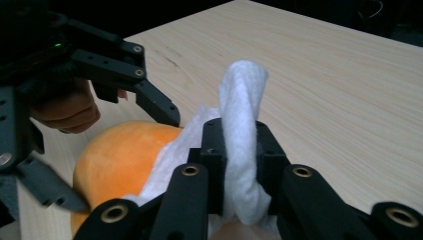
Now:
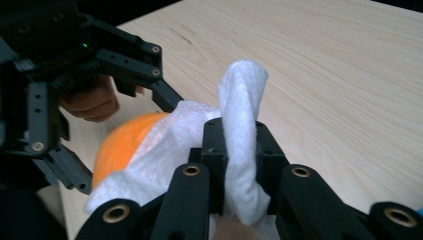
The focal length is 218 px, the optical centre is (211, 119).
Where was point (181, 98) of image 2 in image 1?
moved
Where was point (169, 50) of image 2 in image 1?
[153, 72]
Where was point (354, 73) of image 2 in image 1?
[341, 97]
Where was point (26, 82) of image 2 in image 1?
out of view
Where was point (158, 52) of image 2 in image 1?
moved
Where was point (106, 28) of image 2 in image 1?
moved
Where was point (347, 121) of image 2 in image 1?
[339, 147]
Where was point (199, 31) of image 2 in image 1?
[184, 53]
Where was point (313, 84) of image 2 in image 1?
[302, 108]
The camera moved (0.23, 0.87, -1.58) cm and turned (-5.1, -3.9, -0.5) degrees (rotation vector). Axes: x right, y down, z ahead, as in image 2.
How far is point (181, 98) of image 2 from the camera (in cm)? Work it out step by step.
Same point in image 1: it moved, so can't triangulate
Depth ≈ 16.1 cm
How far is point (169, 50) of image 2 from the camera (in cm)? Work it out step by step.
Same point in image 1: (153, 72)
Lens distortion: small
With the camera's turn undone = (153, 72) rotated by (5.1, 3.9, 0.5) degrees = (168, 52)
Shift in y = 52 − 50 = 2 px, too small to triangulate
Depth ≈ 39.9 cm
